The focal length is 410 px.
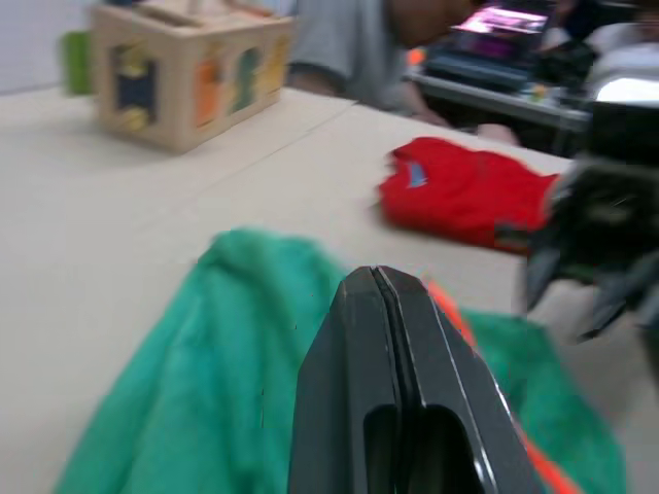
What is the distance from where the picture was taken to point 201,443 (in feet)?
0.557

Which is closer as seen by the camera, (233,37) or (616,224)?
(616,224)

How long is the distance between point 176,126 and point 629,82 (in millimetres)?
410

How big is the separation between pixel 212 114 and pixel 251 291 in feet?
1.021

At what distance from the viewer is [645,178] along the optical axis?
7.52 inches

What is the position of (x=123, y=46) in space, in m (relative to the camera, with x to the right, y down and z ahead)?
(-0.218, -0.211, 0.427)

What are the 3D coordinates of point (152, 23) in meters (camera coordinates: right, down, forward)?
(-0.179, -0.227, 0.409)

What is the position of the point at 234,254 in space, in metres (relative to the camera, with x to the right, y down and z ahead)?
(-0.063, 0.006, 0.271)

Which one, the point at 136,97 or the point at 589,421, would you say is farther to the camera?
the point at 136,97

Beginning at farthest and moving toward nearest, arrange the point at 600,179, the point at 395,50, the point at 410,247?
the point at 395,50 > the point at 410,247 > the point at 600,179

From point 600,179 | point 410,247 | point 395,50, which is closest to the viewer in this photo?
point 600,179

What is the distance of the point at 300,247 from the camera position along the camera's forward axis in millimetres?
284

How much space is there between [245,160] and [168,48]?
0.139 m

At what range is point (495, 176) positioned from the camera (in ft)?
1.619

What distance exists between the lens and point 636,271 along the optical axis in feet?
0.641

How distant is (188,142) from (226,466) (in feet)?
1.252

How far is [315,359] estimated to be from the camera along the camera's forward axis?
0.069 m

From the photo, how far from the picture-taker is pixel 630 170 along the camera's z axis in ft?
0.634

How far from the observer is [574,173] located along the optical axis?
20.6cm

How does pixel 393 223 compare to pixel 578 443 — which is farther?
pixel 393 223

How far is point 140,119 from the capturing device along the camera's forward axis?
0.462m

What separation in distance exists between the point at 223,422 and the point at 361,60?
0.855 metres

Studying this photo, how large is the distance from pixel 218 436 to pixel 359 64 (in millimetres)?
860
